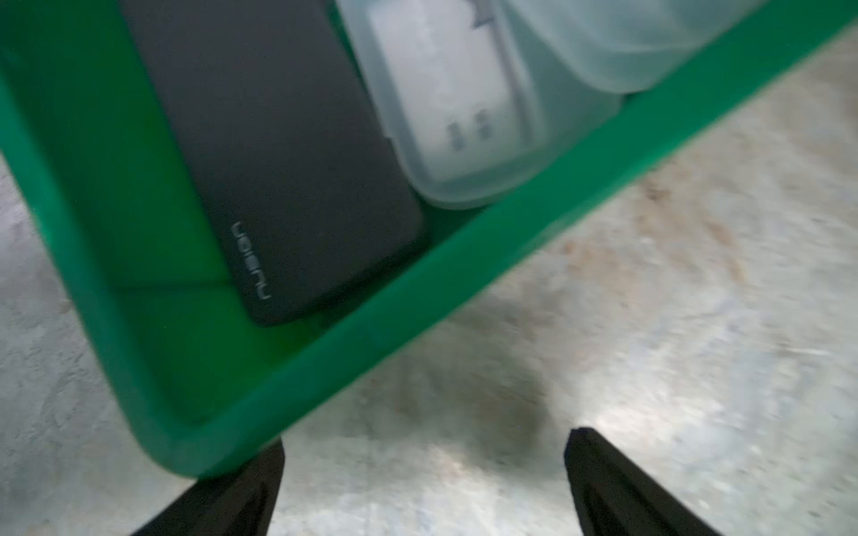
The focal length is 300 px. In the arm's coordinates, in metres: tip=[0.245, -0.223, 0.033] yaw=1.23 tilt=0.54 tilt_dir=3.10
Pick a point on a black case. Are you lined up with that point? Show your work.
Black case: at (311, 205)
Going straight down, the gripper lands at: (438, 401)
Offset right in the picture ≈ -0.039 m
Offset up in the picture ≈ 0.072 m
Picture right, in the arm's axes = (cos(yaw), sin(yaw)) = (cos(1.23), sin(1.23)) = (0.334, 0.942)
Picture up, in the arm's axes = (-sin(yaw), cos(yaw)) = (-0.942, 0.334)
Move = offset right × picture right + offset up × picture up = -0.039 × (0.334, 0.942) + 0.072 × (-0.942, 0.334) = (-0.081, -0.013) m
Target = tip + move = (0.245, -0.223) + (-0.081, -0.013) = (0.164, -0.236) m
Length of the move = √((-0.081)² + (-0.013)²) = 0.082 m
Lined up (within 0.02 m)? 0.082 ≥ 0.02, so no
